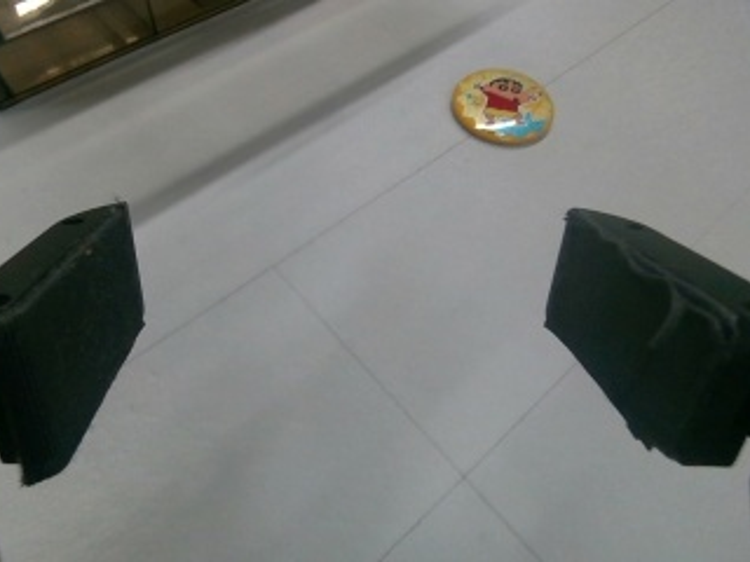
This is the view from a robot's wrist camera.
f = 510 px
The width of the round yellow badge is 4.2 centimetres.
